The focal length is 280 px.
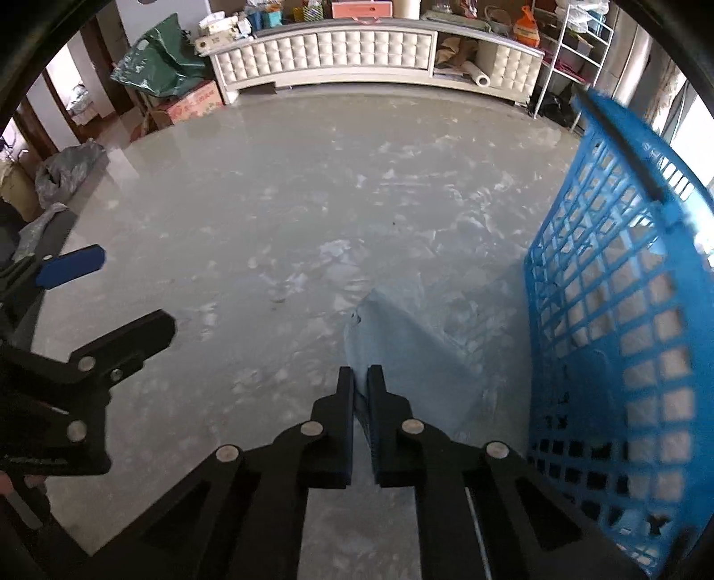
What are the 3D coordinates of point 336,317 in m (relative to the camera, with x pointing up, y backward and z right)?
(-0.008, -0.161, -0.013)

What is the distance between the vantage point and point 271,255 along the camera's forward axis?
0.589 ft

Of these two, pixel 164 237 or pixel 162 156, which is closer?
pixel 164 237

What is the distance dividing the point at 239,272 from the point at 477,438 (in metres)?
0.181

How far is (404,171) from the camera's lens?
0.688 ft

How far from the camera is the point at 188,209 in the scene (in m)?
0.206

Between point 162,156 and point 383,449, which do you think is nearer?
point 383,449

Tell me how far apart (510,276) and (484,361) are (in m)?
0.065

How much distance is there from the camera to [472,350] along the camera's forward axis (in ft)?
0.484

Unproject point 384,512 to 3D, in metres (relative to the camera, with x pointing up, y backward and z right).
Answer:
(-0.112, -0.116, 0.014)

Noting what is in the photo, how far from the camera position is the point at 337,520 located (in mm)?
115

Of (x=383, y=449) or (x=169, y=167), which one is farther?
(x=169, y=167)

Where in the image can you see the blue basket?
[624, 312]

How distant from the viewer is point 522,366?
144mm

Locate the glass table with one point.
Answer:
[267,200]

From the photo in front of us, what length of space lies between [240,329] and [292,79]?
1.458 metres

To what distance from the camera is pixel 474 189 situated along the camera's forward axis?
202 mm

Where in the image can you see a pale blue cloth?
(415,352)

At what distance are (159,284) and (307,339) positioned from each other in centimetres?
13.5

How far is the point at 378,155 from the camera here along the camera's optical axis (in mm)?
219
